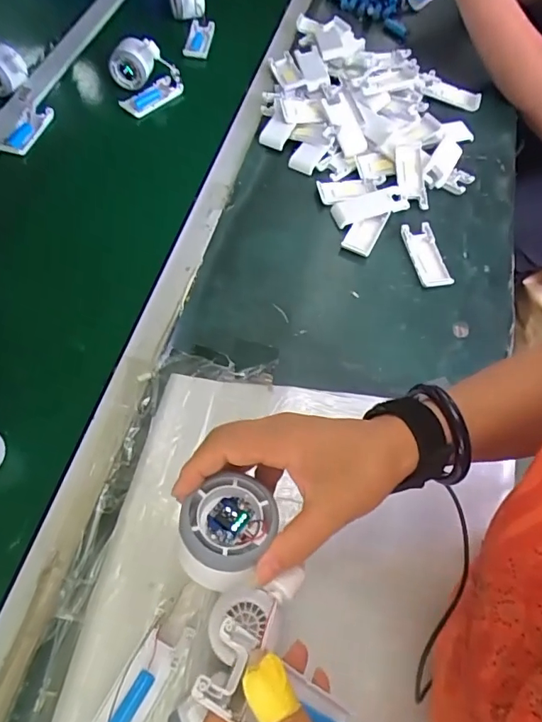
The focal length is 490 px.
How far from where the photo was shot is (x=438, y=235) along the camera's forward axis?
2.186 feet

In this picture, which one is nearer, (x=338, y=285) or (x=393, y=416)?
(x=393, y=416)

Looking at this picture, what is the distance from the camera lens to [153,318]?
1.901 feet

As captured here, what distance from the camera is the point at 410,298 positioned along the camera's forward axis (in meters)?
0.624

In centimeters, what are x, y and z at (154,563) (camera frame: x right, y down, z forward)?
(-10.6, 18.5, 44.2)

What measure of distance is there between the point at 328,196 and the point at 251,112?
0.663 ft

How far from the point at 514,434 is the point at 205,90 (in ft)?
2.725

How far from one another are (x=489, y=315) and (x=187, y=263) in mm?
391

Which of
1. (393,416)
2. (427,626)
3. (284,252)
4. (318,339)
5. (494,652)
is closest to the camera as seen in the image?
(494,652)

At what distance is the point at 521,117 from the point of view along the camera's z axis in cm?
86.2

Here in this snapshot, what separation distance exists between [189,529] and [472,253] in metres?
0.556

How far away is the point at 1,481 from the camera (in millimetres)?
487

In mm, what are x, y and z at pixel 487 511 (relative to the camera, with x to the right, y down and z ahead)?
(219, 151, 490)

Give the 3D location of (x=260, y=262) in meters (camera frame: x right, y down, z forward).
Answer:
(-0.014, -0.129, 0.634)

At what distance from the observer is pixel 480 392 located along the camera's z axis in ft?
1.121

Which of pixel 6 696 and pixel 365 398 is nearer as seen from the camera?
pixel 6 696

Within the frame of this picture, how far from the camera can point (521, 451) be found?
348mm

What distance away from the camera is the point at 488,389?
13.48 inches

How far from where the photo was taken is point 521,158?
0.899 meters

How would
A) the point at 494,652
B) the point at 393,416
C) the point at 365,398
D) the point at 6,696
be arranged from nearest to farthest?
the point at 494,652, the point at 393,416, the point at 6,696, the point at 365,398

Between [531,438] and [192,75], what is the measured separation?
0.832 m

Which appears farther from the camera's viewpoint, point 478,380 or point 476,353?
point 476,353

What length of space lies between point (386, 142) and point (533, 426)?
0.538 m
